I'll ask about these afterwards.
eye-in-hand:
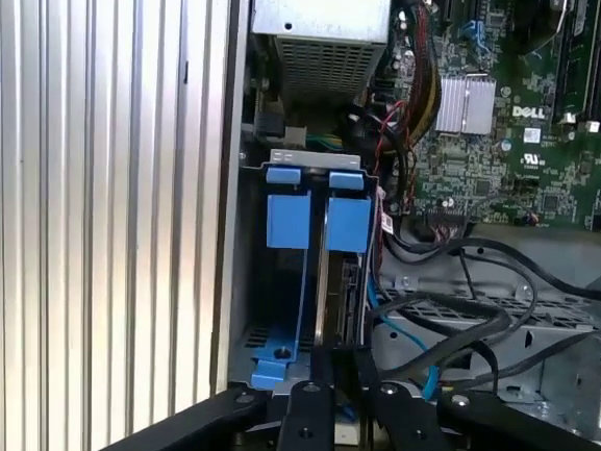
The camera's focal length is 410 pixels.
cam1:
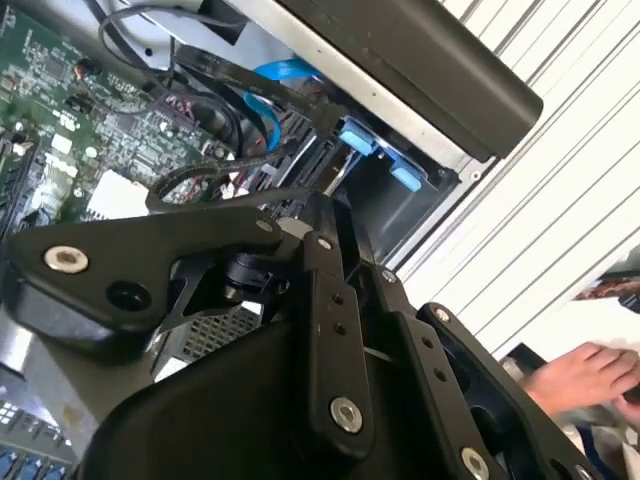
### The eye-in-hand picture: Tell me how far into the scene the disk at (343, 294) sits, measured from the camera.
~21.2 centimeters

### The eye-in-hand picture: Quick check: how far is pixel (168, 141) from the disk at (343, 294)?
~22.7 centimeters

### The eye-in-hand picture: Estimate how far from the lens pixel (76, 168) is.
~35.7 centimeters

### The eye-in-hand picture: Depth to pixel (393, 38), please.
~32.2 centimeters

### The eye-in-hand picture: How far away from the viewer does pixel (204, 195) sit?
~36.2 centimeters

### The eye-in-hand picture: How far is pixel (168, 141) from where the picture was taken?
~35.8 centimeters

